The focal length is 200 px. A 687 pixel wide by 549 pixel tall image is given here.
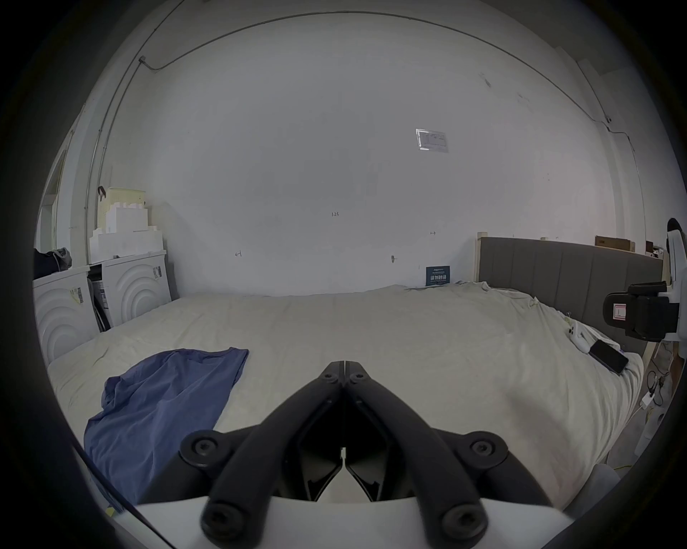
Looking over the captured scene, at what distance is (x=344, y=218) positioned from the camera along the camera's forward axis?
116.6cm

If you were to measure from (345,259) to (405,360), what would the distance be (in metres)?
0.812

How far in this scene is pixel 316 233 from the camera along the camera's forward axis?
46.46 inches

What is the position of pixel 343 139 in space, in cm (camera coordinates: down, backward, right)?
(-84.1, -107.1, -0.6)

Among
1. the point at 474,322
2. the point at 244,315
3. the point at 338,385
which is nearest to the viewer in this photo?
the point at 338,385

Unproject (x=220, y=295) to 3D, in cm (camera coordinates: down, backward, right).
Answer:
(12.8, -115.1, -79.5)

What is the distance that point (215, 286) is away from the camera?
1.229 meters

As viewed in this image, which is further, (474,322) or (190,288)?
(190,288)

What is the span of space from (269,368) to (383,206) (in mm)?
1044

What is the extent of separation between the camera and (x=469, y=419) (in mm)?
261

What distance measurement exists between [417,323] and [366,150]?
1.032 meters

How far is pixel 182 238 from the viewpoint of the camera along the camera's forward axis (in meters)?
1.162

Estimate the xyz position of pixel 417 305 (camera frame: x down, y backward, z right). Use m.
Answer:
(0.132, -0.846, 0.318)

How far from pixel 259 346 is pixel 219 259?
36.20 inches

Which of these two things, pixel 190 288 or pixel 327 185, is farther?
pixel 190 288

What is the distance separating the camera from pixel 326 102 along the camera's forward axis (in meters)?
1.012

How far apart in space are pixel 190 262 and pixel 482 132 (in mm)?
2381

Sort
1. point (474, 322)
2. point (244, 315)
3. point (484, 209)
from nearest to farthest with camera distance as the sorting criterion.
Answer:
1. point (474, 322)
2. point (244, 315)
3. point (484, 209)

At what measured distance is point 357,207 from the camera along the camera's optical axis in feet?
3.790

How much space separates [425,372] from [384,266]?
85.4 centimetres

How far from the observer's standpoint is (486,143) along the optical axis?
1057mm

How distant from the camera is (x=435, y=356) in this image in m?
0.469

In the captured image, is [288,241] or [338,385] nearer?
[338,385]
